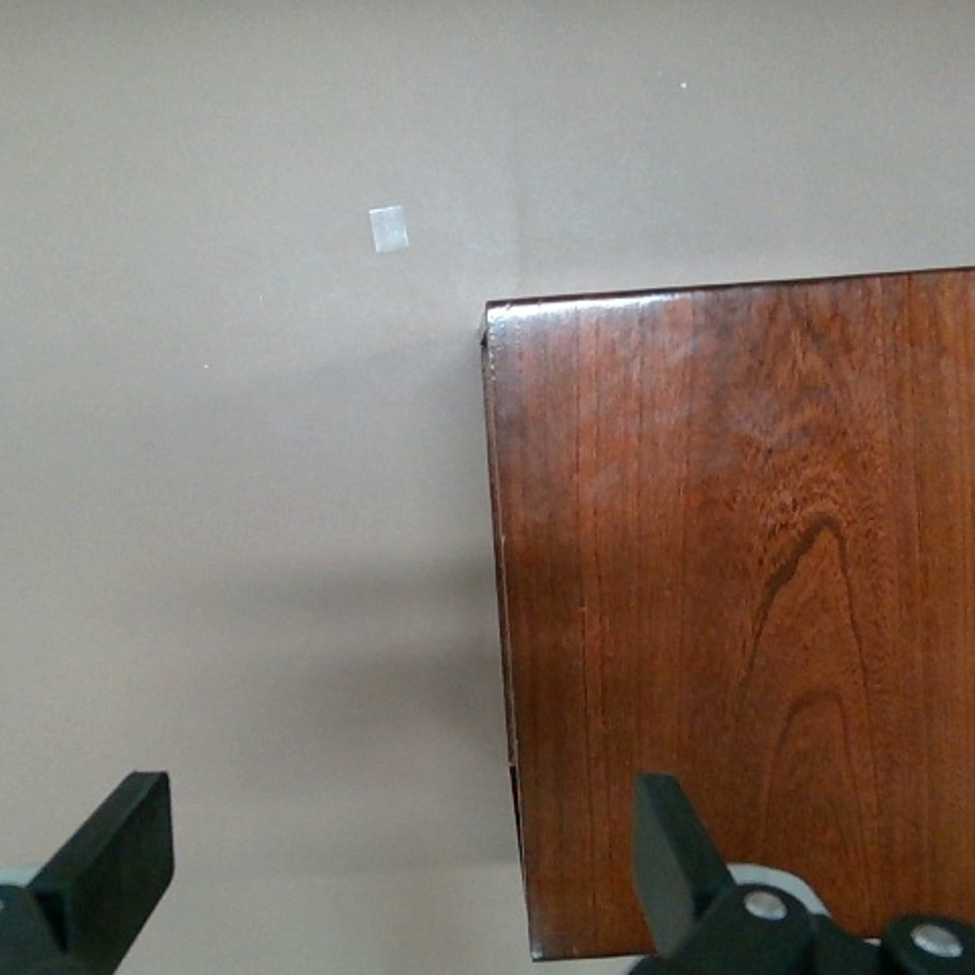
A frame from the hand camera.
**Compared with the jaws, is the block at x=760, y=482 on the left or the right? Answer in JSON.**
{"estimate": "right"}

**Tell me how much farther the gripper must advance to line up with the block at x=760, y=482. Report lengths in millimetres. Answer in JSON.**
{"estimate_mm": 217}

